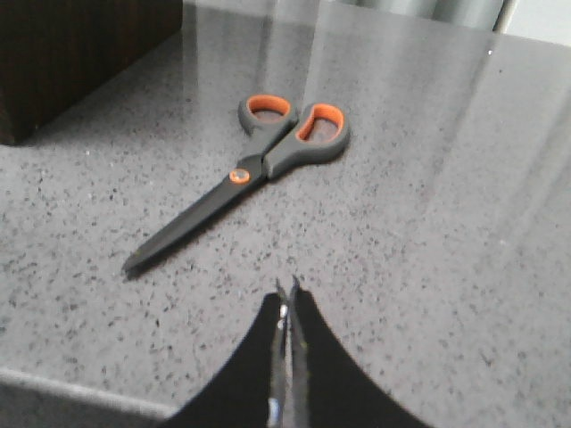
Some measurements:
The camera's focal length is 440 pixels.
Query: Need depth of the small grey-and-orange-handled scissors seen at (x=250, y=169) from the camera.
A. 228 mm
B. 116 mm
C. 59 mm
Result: A.
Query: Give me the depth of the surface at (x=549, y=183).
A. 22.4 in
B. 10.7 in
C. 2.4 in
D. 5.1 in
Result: B.
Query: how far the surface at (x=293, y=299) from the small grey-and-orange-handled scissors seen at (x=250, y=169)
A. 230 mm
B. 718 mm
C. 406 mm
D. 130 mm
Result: D.
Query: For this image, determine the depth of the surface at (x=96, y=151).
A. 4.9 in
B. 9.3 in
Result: B.
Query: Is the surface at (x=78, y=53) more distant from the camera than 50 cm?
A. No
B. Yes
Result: A.
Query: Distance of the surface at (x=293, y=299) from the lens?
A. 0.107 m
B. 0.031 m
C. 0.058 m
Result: A.
